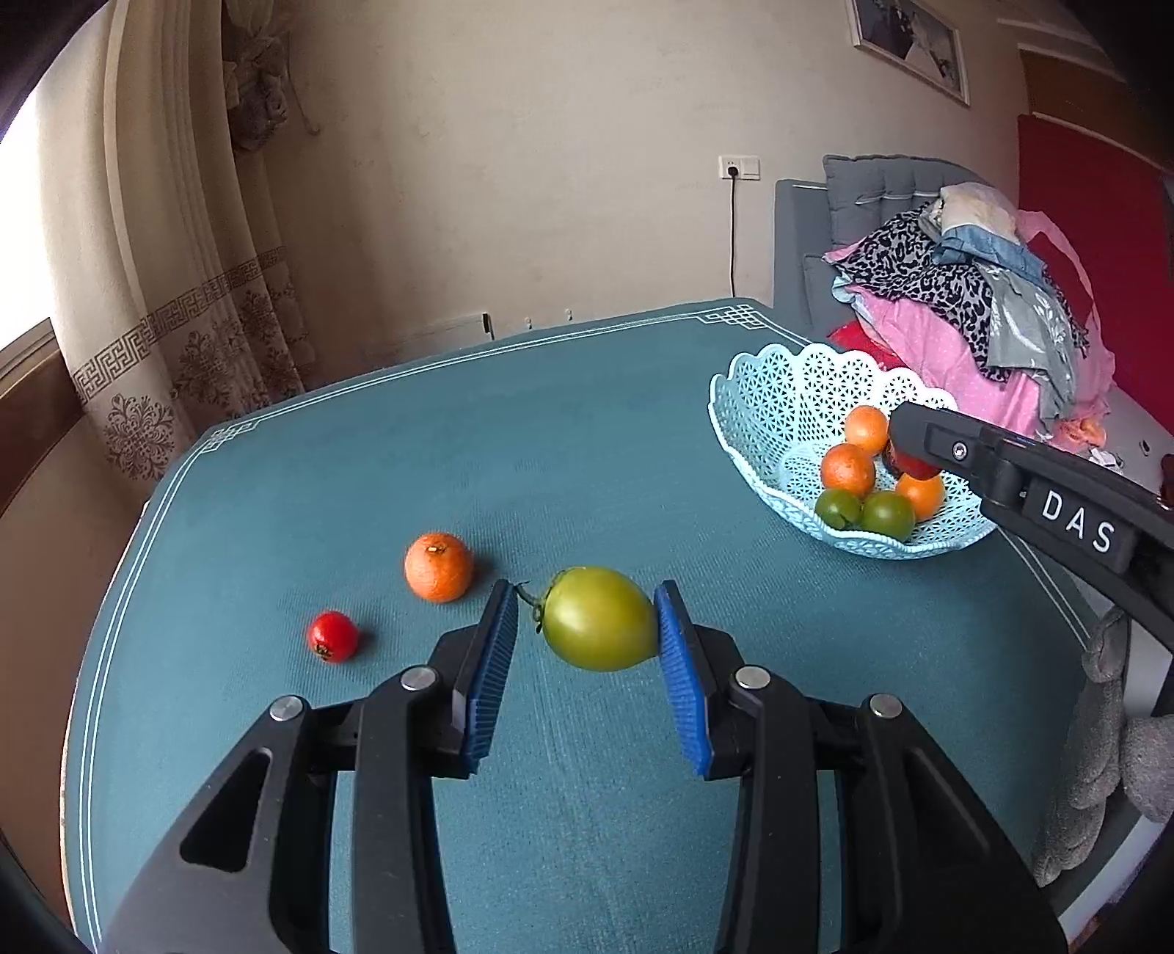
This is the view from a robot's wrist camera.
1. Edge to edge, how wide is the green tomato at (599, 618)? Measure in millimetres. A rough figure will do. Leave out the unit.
29
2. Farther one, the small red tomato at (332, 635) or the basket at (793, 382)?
basket
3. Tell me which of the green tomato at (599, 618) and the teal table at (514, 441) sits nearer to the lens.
green tomato
